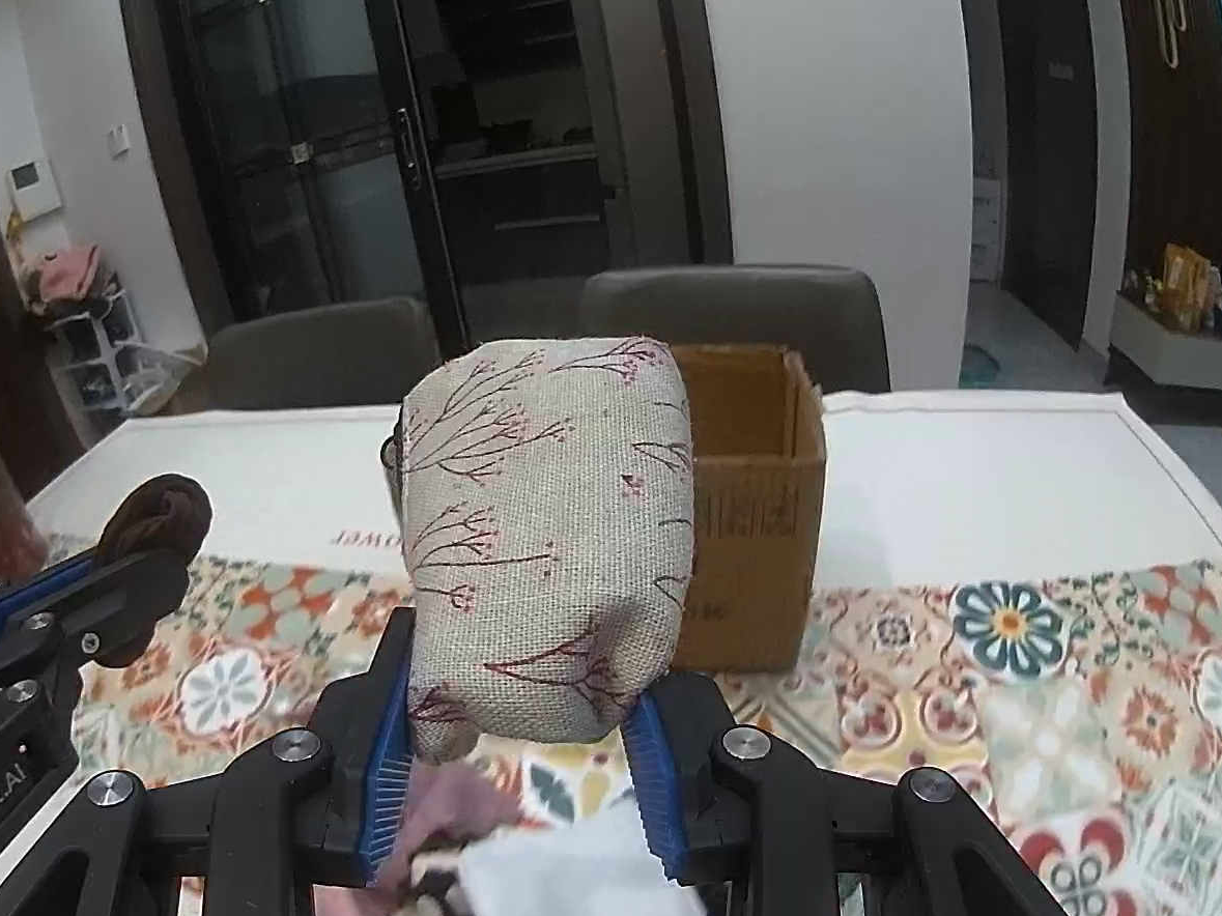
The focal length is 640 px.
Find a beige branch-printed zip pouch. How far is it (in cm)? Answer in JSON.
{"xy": [545, 532], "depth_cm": 10.4}
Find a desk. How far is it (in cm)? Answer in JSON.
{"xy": [1027, 469], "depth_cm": 44.6}
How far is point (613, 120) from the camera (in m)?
1.456
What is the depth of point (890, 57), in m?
0.981
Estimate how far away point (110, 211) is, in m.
1.671
